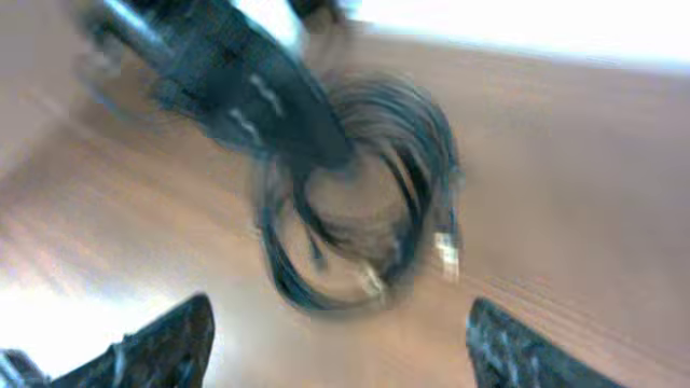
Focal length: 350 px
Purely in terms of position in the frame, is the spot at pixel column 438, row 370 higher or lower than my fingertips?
Lower
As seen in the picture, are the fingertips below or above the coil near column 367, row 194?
Below
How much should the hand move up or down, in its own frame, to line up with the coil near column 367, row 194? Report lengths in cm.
Down 12.2 centimeters
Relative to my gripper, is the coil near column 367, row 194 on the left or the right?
Right
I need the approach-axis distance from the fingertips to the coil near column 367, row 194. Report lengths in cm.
34.6 centimeters
